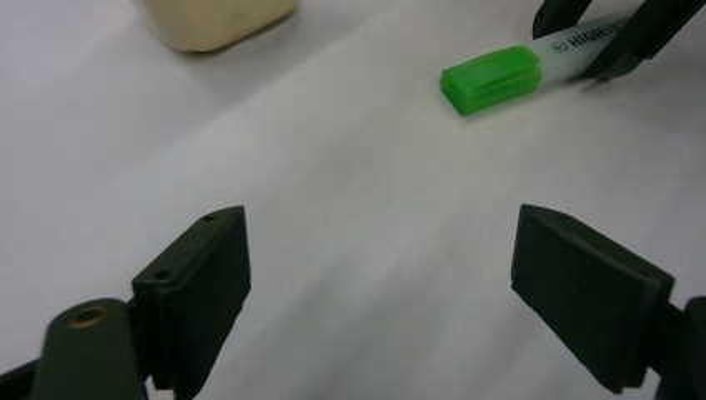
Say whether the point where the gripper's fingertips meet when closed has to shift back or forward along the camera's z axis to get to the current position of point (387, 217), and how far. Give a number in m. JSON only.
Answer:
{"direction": "forward", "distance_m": 0.038}

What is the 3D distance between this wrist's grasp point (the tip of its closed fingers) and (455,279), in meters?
0.04

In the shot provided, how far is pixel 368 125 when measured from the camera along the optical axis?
0.18m

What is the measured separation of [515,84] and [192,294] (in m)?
0.17

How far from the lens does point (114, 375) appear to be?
4.8 centimetres

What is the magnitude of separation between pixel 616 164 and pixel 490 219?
6.7cm

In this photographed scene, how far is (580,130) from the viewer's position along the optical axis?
17.2 centimetres

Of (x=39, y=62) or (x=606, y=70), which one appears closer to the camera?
(x=606, y=70)

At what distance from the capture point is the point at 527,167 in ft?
0.53

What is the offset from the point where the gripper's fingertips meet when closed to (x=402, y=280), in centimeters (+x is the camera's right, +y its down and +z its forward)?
(0.9, 2.3, 2.4)

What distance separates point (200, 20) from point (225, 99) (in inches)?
1.58

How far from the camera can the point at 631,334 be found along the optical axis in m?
0.07

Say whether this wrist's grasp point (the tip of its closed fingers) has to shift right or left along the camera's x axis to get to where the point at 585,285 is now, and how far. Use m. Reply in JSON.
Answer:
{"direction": "right", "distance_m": 0.038}

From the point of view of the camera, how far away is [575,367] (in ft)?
0.40

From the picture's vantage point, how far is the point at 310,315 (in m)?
0.13

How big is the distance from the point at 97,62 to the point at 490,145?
22.1 cm

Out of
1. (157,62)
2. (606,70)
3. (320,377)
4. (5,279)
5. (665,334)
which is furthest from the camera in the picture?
(157,62)

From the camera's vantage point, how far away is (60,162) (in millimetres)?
170

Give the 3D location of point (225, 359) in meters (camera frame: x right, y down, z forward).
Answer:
(-0.044, 0.055, 0.125)

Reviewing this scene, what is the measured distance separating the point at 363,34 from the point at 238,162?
0.357 ft

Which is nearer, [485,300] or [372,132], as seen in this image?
[485,300]

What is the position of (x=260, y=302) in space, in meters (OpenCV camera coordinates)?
(-0.035, 0.038, 0.135)

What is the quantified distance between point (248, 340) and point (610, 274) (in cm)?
11.0

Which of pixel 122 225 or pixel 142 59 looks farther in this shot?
pixel 142 59

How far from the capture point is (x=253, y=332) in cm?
12.9

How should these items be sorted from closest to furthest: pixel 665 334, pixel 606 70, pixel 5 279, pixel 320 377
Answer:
pixel 665 334
pixel 320 377
pixel 5 279
pixel 606 70

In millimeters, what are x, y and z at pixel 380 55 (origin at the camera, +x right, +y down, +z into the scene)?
(15, -81, 202)
